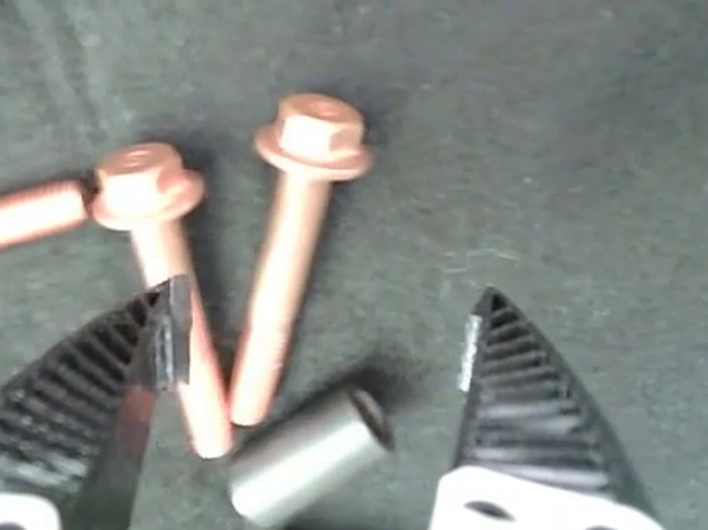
How long is the grey sleeve near (x=309, y=461) in actual size in mm? A rough figure will do. -> 41
